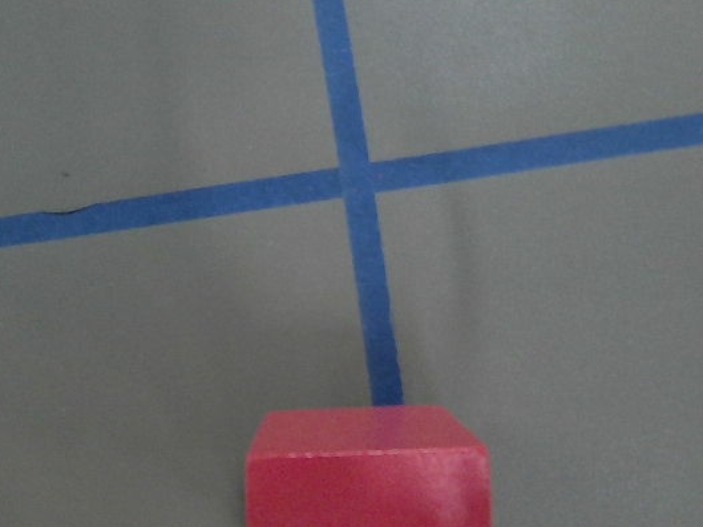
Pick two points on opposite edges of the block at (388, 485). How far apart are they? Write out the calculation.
Actual span: about 5.2 cm
Opposite edges: (246, 485), (489, 485)
Span in pixels = 489 - 246 = 243 px
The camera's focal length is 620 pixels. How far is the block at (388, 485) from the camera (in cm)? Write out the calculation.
Depth = focal length * actual span / span in pixels = 620 * 5.2 / 243 = 13.3 cm
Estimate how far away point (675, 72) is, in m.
0.19
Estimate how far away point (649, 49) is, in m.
0.19
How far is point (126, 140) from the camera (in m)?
0.20
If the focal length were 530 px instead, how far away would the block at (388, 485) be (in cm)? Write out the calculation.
Depth = focal length * actual span / span in pixels = 530 * 5.2 / 243 = 11.3 cm
